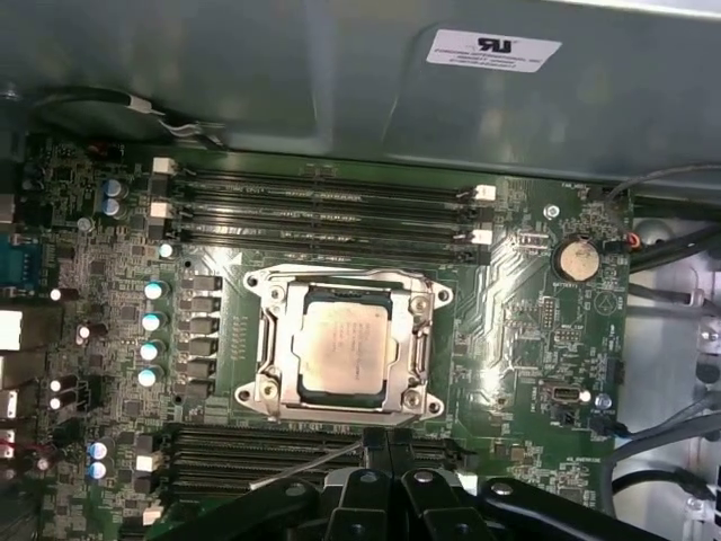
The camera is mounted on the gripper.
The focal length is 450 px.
**How far does the coin battery near x=577, y=259 lie from the point of view of this shot? Roughly is fine. Spell it out.**
twenty-two centimetres

**Give an estimate of the distance between the thin silvery locking lever near x=305, y=467 and the coin battery near x=577, y=259. Roughly is fine. Spell it out.**
seventeen centimetres

**For this image, determine the depth of the thin silvery locking lever near x=305, y=467. Roughly is fine. Spell it out.**
twenty-one centimetres

**i need the depth for the cpu cover near x=419, y=358
Roughly is fine. Spell it out.**
twenty-two centimetres

**How much depth separates the spot at pixel x=81, y=52 from the spot at pixel x=147, y=298? Roughly is fine. Spell it out.**
eight centimetres

**Quick one: depth of the spot at pixel x=442, y=367? Roughly is fine. Spell it out.**
twenty-two centimetres

**Distance from camera to the spot at pixel x=25, y=449: does it exceed 50 centimetres? Answer yes or no.**
no

